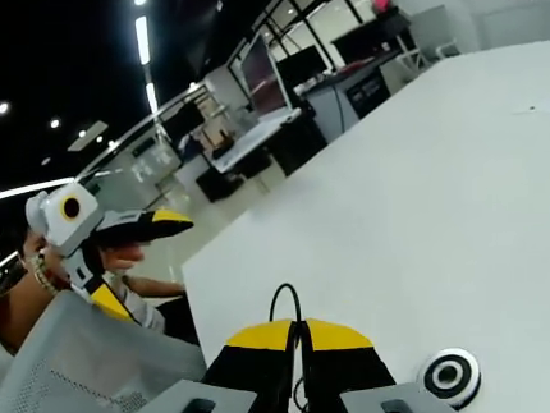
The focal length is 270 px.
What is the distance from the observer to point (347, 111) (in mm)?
2023

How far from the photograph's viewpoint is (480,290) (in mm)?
161

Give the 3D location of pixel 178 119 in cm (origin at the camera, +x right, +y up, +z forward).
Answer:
(-135.0, 116.8, 342.7)

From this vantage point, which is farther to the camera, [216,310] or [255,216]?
[255,216]

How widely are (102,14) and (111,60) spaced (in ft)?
3.28

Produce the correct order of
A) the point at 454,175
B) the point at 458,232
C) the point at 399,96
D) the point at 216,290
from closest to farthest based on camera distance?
the point at 458,232 < the point at 454,175 < the point at 216,290 < the point at 399,96

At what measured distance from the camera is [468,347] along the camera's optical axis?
13.5 cm

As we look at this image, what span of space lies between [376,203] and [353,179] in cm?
10.3

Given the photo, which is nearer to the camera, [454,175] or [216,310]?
[454,175]

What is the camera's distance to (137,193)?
4677 millimetres

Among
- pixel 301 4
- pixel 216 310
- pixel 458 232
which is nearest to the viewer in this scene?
pixel 458 232

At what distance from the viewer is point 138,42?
8.231 ft

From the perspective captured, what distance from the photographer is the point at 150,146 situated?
454.9 centimetres

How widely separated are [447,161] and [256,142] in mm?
475

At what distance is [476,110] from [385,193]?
0.873 feet

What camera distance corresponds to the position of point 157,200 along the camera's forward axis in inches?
187.31

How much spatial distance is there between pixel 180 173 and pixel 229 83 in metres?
2.11

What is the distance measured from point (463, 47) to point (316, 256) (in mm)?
2214

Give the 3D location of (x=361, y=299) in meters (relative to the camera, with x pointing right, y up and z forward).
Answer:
(0.080, -0.090, 0.237)

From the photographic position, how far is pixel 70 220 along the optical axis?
23.4 cm

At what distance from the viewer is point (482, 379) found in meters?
0.11

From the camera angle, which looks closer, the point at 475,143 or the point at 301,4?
the point at 475,143

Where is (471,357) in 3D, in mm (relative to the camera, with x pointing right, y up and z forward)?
(117, -97, 114)
